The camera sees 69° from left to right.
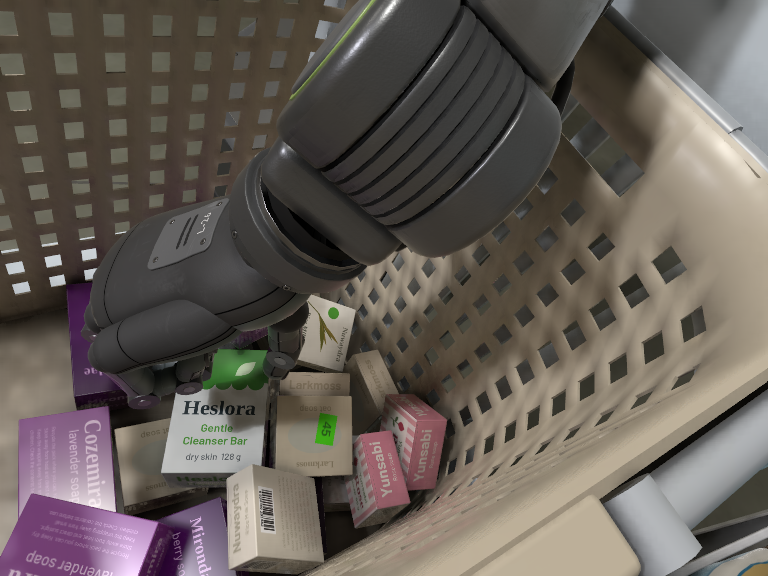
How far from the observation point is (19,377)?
1.358 ft

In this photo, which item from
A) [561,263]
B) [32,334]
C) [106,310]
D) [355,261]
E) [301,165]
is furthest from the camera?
[32,334]

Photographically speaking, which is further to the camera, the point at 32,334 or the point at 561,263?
the point at 32,334

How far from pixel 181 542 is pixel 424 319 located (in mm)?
217

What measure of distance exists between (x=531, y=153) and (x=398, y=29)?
0.06m

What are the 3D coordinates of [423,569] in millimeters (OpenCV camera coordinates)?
(8, 54, 108)

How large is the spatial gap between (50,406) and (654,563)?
42.1 centimetres

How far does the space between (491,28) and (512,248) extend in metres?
0.18

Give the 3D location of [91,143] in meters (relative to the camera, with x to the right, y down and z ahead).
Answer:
(-0.188, -0.093, 0.358)

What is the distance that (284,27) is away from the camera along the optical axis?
1051mm

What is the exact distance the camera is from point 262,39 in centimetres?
36.5

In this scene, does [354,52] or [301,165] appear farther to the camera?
[301,165]

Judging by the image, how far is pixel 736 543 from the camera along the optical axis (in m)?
0.41

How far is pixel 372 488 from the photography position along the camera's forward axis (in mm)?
375

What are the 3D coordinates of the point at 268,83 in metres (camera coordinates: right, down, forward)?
(-0.196, -0.348, 0.950)

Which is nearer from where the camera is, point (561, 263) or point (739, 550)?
point (561, 263)

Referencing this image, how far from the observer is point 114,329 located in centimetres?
25.9

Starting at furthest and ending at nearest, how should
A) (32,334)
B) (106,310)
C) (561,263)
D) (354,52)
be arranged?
(32,334) → (561,263) → (106,310) → (354,52)

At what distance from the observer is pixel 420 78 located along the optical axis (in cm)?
15.8

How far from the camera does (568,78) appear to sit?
206 mm

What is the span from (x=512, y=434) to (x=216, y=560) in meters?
0.74

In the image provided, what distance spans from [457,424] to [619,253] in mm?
177

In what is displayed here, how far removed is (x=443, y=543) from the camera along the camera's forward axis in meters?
0.13
